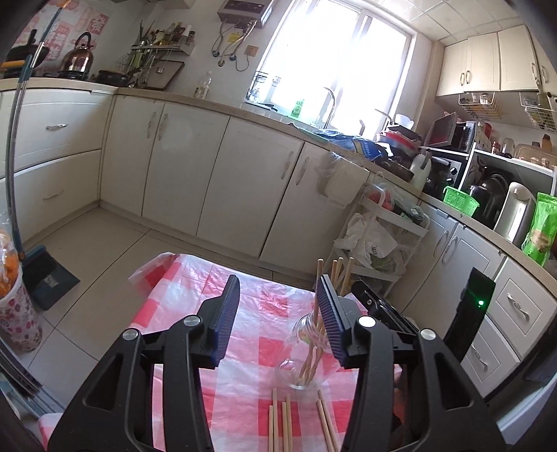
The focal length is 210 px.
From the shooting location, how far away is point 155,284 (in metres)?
0.43

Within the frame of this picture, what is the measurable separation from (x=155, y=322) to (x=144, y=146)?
102.8 centimetres

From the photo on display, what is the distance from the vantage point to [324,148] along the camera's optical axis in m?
0.95

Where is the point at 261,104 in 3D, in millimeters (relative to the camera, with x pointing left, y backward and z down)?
(113, -1381, -891)

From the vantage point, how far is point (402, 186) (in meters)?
1.02

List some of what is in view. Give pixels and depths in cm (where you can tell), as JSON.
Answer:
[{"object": "red-and-white checked tablecloth", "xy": [257, 319], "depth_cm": 34.5}, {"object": "clear glass jar", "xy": [304, 362]}, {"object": "flowered cup", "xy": [17, 313]}, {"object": "dustpan", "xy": [48, 278]}]

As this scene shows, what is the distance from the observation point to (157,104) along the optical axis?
0.84 meters

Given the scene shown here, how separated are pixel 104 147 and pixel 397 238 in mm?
1709

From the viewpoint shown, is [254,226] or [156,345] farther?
[254,226]

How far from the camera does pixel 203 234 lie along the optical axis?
113.7 cm

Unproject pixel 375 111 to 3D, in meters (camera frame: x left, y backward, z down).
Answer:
(-0.765, -1.362, -0.894)

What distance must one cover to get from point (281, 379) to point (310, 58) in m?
1.86

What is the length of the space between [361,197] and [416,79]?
137.2 centimetres

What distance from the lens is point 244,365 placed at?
0.826 feet

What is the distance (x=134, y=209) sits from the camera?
1070 millimetres

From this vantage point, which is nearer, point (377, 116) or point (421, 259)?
point (421, 259)

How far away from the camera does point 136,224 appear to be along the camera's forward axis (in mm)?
1104

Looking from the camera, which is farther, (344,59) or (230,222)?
(344,59)
